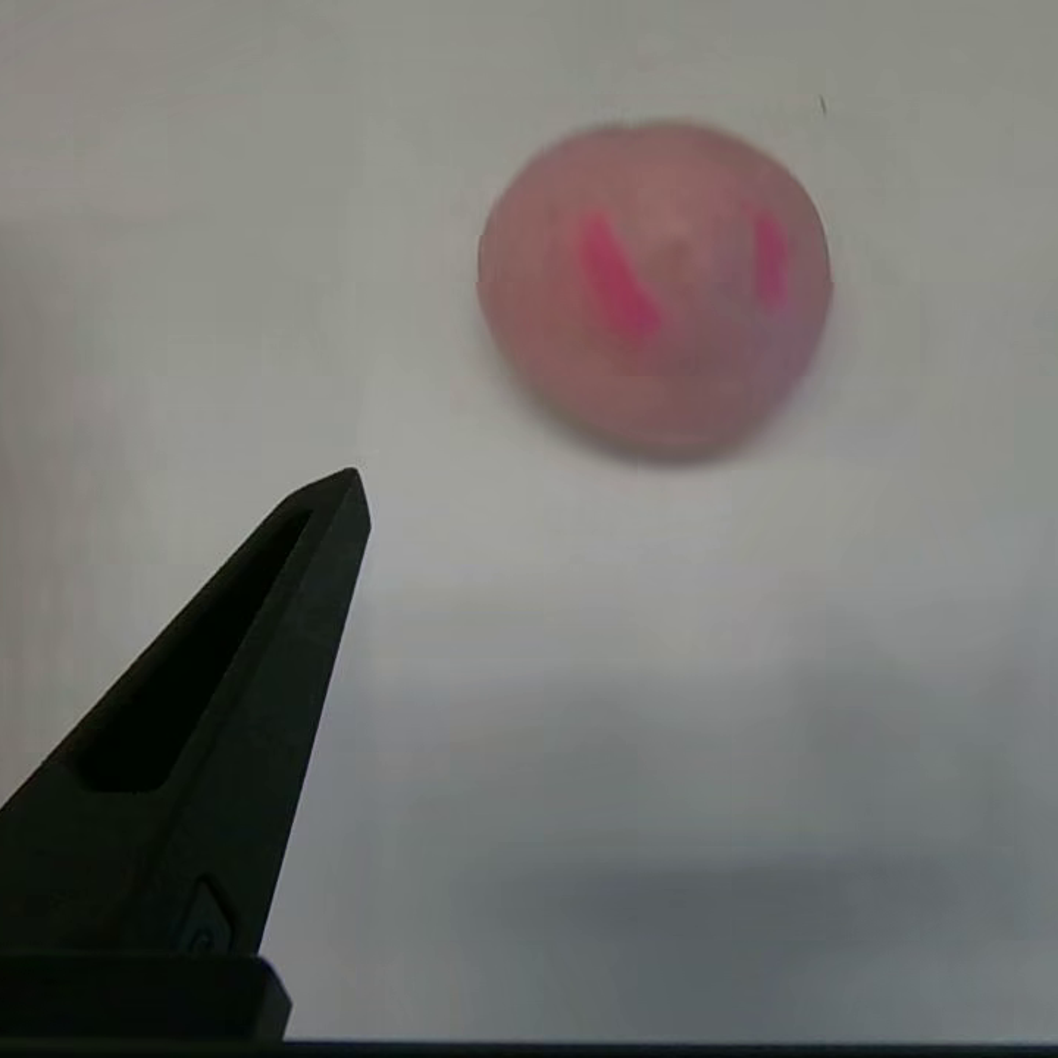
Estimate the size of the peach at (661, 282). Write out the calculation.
Actual span ≈ 6.7 cm
Edges: (510, 182), (802, 377)
Span in the image = √((802 − 510)² + (377 − 182)²) = 351 px
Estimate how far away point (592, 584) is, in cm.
19.5
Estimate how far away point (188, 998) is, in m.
0.061
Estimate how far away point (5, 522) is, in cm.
18.7
